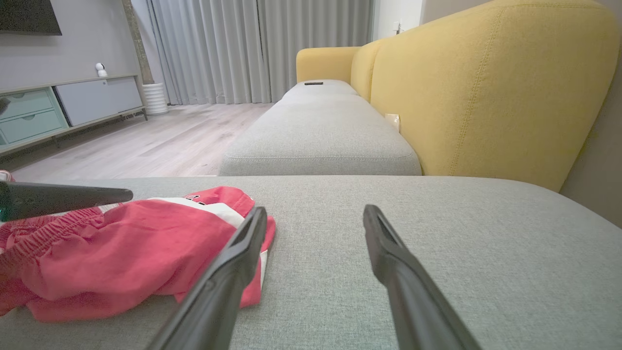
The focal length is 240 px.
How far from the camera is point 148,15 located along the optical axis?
10.023 feet

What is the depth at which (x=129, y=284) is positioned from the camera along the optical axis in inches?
6.29

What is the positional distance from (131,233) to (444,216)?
12.65 inches

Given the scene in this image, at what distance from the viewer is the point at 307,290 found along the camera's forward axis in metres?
0.20

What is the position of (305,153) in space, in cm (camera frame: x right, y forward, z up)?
(-1.6, 63.0, 10.8)

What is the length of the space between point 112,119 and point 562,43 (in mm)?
3650

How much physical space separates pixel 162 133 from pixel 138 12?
2.02 m

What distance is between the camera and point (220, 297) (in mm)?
66

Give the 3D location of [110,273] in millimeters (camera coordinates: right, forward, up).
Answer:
(-136, 158, -54)

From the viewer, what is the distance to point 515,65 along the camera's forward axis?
0.44 metres

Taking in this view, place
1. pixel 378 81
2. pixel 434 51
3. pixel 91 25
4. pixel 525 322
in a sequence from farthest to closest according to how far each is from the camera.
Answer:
pixel 91 25 > pixel 378 81 > pixel 434 51 > pixel 525 322

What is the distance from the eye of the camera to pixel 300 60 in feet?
8.72

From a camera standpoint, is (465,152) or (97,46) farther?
(97,46)

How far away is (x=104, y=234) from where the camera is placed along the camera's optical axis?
174 millimetres

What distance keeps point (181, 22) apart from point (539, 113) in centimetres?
415.2

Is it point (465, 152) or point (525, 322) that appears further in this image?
point (465, 152)

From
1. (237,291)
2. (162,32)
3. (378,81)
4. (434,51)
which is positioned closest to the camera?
(237,291)

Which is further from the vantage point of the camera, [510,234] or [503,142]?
[503,142]

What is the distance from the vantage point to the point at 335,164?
2.021ft

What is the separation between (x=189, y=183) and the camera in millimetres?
404

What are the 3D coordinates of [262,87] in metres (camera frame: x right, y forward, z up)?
(-0.734, 3.563, 1.602)

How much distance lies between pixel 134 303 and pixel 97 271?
0.03 metres

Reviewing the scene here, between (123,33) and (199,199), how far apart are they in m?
3.78
